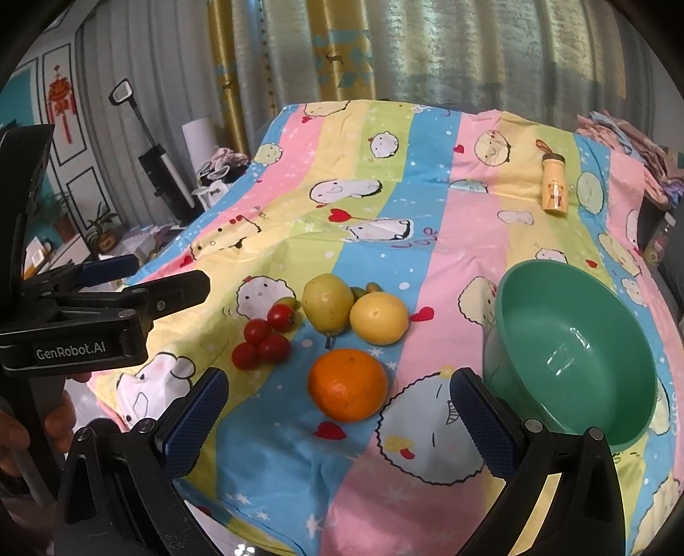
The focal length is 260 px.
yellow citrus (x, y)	(378, 317)
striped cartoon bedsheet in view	true
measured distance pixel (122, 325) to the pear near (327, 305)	8.2in
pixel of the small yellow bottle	(554, 188)
